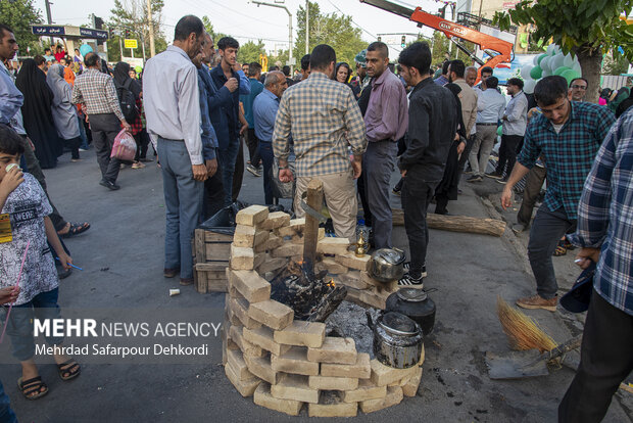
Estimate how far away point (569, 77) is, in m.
6.807
